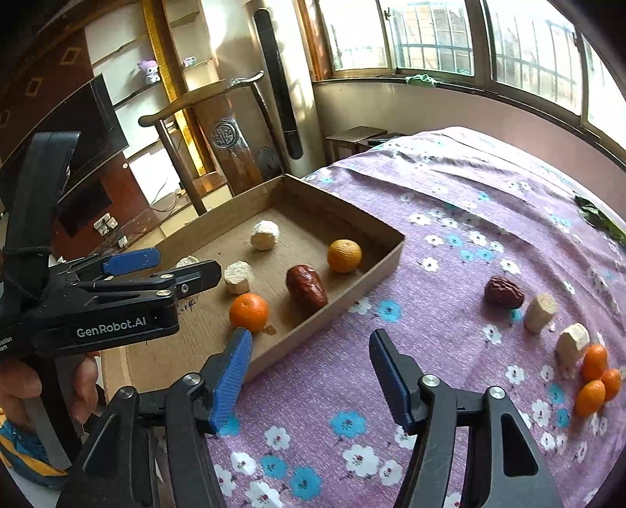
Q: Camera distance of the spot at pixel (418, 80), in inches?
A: Roughly 36.6 in.
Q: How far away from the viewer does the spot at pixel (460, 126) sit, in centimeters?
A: 95.9 cm.
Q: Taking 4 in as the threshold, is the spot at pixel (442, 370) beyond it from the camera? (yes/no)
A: Yes
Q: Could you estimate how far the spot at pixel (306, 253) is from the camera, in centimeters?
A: Somewhere near 25.7 cm.
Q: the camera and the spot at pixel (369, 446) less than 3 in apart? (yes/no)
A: No
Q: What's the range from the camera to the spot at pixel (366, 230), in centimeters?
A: The spot at pixel (366, 230) sits about 24.3 cm away.
